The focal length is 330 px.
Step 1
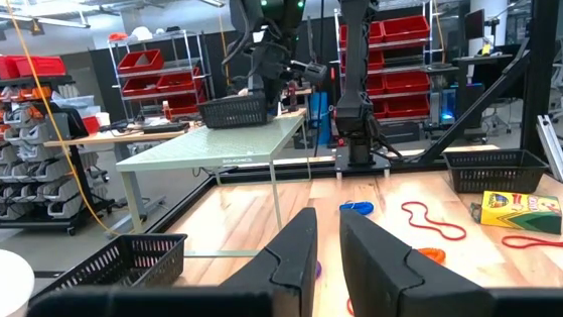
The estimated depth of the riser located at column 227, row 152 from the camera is 0.46m.
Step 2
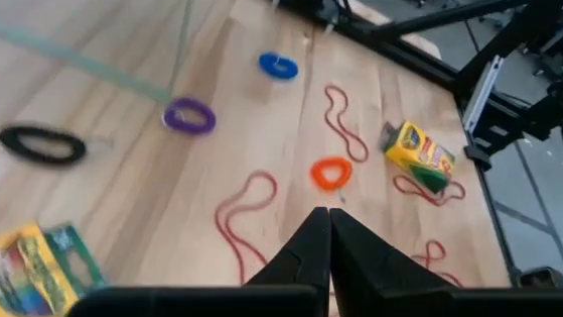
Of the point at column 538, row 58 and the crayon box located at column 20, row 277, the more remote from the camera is the point at column 538, row 58.
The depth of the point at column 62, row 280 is 0.22m.
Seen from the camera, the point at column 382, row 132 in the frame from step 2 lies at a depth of 0.49m.
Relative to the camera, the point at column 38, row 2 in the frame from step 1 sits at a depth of 3.96m.
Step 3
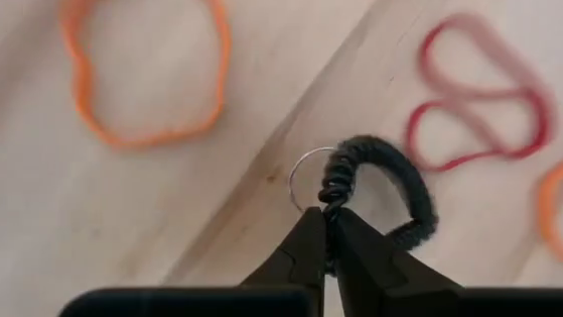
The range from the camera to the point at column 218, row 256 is 0.12m.
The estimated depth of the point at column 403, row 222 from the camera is 0.13m.
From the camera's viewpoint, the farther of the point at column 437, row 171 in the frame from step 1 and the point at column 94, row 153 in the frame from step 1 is the point at column 94, row 153 in the frame from step 1.
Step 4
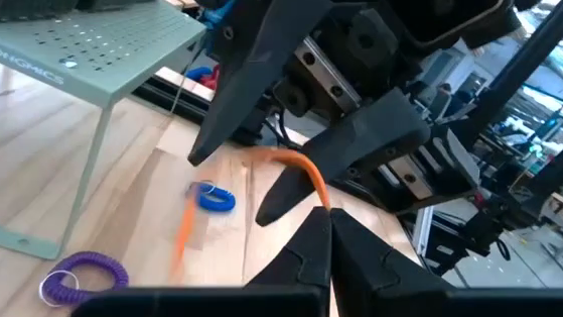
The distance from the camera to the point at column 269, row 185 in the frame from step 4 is 0.51m.
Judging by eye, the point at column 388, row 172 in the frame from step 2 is 0.44m from the camera.
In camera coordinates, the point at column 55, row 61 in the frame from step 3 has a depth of 0.11m.
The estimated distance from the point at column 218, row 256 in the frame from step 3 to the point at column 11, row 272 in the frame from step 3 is 0.06m.
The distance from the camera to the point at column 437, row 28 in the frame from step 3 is 0.13m.
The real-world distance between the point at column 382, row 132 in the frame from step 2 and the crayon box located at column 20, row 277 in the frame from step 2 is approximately 0.44m.
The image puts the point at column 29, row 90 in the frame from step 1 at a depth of 2.47m.
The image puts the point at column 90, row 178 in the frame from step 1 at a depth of 2.85m.
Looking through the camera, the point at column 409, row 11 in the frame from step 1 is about 3.76m away.
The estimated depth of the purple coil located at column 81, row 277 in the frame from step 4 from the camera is 0.26m.
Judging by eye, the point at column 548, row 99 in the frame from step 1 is 0.63m from the camera.
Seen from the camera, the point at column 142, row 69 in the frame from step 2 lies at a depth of 0.38m.
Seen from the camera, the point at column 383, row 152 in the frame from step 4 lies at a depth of 0.15m.
